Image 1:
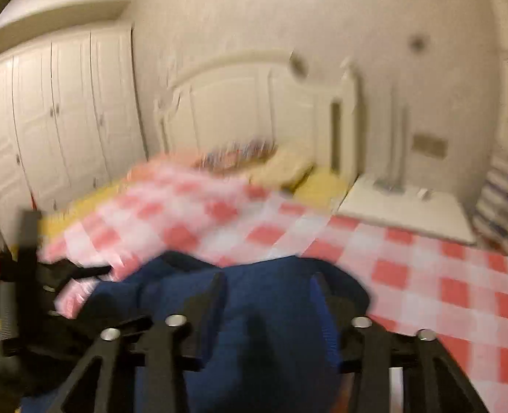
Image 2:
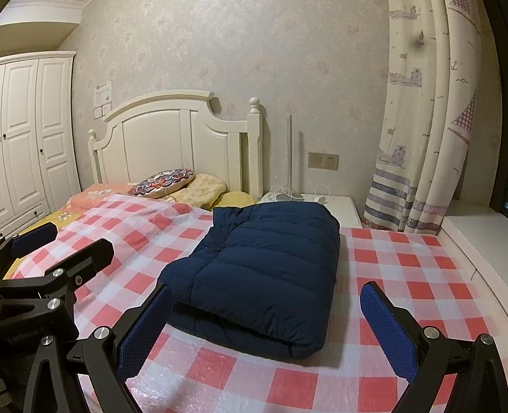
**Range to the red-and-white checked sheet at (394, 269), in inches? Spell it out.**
sixteen inches

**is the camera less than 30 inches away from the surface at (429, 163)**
yes

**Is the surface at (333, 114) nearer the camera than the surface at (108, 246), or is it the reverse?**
the surface at (108, 246)

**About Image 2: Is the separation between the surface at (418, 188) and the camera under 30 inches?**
yes

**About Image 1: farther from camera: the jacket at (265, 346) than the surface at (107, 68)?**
no

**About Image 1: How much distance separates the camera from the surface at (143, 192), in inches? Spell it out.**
twenty-two inches

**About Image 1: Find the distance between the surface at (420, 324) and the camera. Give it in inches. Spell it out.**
eight inches

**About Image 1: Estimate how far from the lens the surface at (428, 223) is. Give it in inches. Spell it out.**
twenty-four inches

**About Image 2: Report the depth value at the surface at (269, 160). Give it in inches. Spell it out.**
fifty-two inches

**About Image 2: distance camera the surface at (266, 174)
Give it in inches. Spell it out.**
fifty-three inches

